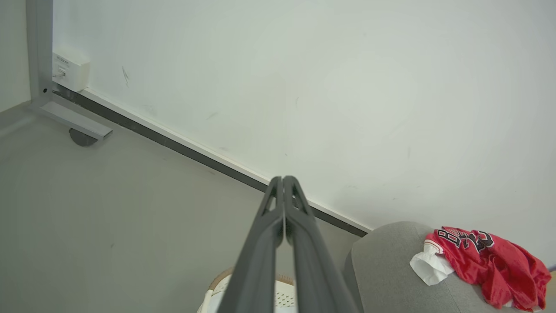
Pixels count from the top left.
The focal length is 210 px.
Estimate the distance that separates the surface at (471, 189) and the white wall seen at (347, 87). 26.3 inches
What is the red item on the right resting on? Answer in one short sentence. It is resting on a rounded grey piece that looks like a padded seat.
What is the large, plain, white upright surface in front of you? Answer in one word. Wall
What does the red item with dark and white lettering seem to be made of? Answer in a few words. Soft fabric
